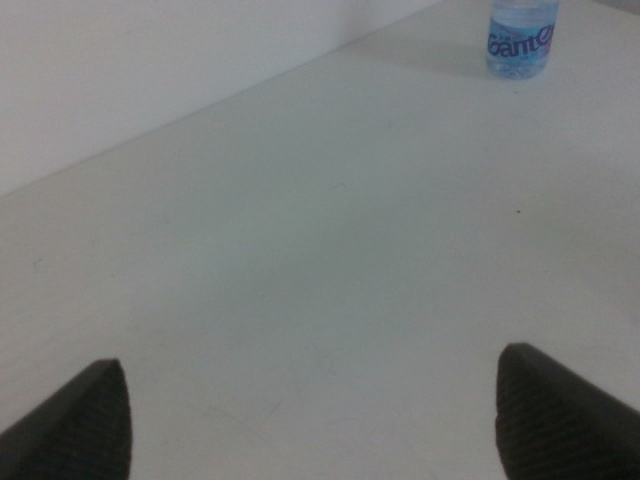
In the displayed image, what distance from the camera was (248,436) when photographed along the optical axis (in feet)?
1.271

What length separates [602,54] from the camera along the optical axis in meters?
0.684

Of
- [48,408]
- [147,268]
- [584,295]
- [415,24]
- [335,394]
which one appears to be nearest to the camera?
[48,408]

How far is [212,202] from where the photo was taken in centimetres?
57.5

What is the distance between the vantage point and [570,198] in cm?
51.8

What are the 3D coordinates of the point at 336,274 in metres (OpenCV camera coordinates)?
(0.013, 0.027, 0.485)

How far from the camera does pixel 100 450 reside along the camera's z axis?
0.326 ft

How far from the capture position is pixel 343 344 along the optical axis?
432mm

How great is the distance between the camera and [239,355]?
43.6cm

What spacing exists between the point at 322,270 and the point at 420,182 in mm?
137

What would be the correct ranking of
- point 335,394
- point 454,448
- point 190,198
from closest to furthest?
point 454,448 → point 335,394 → point 190,198

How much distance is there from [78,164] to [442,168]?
0.369m

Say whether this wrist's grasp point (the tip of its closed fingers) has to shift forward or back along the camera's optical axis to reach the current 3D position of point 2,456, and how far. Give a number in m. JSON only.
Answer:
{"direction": "back", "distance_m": 0.040}

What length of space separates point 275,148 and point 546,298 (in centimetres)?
31.2

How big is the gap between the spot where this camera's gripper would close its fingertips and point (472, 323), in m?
0.332

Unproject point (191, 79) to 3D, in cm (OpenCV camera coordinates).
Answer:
(-13.7, -17.1, 64.1)

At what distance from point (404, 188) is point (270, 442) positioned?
26.8cm

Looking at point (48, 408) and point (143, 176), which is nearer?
point (48, 408)

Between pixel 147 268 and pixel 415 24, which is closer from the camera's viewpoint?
pixel 147 268

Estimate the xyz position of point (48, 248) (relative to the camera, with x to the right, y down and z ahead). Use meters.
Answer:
(-0.252, 0.008, 0.556)

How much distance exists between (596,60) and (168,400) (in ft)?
1.879

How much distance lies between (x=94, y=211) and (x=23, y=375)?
0.191 metres

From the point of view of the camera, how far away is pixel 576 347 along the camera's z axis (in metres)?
0.409

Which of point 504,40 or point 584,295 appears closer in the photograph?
point 584,295

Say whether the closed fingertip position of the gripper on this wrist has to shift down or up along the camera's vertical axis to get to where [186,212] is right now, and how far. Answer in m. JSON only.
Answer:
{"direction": "up", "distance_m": 0.057}

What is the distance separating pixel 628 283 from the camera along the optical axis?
17.48 inches

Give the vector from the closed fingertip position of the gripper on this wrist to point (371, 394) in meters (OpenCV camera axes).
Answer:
(0.034, 0.071, 0.280)
